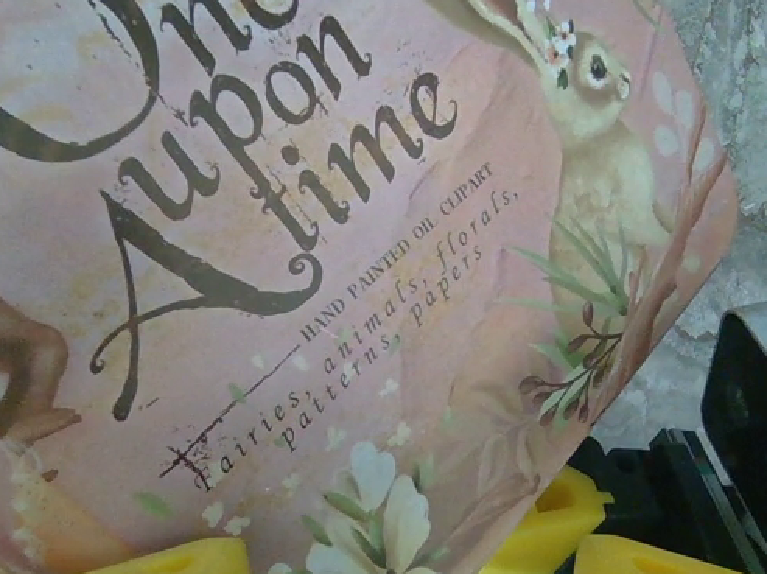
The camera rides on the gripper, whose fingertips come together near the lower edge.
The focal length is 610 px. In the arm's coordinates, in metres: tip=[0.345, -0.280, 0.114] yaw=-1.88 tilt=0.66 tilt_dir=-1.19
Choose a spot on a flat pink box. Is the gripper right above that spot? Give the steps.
Flat pink box: at (285, 277)
Going straight down, the gripper lands at: (371, 543)
Gap right in the image ≈ -0.015 m
Gap up in the image ≈ 0.044 m
Image right, in the arm's axes = (cos(yaw), sin(yaw)) = (cos(-1.88), sin(-1.88)) = (-0.304, -0.953)
Image up, in the arm's axes = (-sin(yaw), cos(yaw)) = (0.953, -0.304)
Move = gap right × image right + gap up × image up = -0.015 × (-0.304, -0.953) + 0.044 × (0.953, -0.304) = (0.046, 0.001) m
Goal = tip + move = (0.345, -0.280) + (0.046, 0.001) = (0.391, -0.279) m
Distance to move = √(0.046² + 0.001²) = 0.046 m
Lined up (within 0.02 m)? 0.046 ≥ 0.02, so no
